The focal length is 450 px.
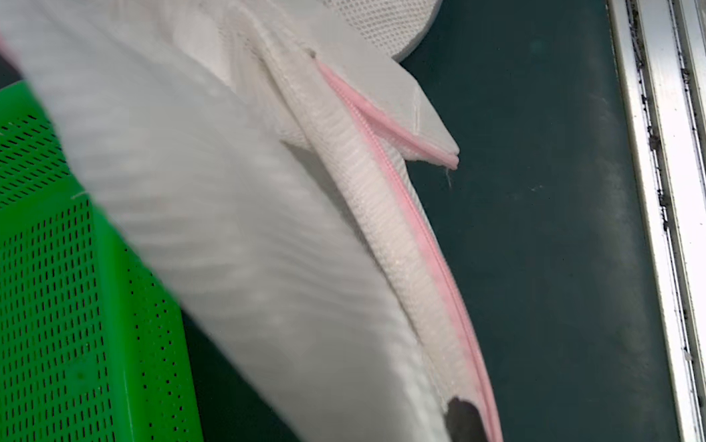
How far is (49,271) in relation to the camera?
18.07 inches

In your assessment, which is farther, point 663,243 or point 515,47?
point 515,47

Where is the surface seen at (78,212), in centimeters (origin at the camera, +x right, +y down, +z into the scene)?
(-23.4, -1.1, 45.8)

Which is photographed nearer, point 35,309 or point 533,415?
point 533,415

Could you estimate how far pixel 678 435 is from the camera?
261mm

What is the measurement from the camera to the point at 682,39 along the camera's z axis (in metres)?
0.282

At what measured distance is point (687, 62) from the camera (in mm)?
280

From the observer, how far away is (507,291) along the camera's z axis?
311mm

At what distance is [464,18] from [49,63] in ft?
1.099

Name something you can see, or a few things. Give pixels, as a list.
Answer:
- pink zipper [422,235]

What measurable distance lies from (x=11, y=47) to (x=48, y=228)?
1.480ft

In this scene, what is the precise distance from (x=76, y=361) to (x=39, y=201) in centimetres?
14.1

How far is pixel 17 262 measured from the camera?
48.0 centimetres

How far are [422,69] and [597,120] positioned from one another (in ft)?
0.469

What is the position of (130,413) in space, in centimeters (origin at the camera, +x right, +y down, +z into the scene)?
(-11.9, 9.9, 29.5)

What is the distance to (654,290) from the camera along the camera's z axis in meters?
0.274

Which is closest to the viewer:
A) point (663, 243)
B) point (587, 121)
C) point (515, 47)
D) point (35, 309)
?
point (663, 243)

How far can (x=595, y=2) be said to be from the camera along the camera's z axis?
1.012 feet
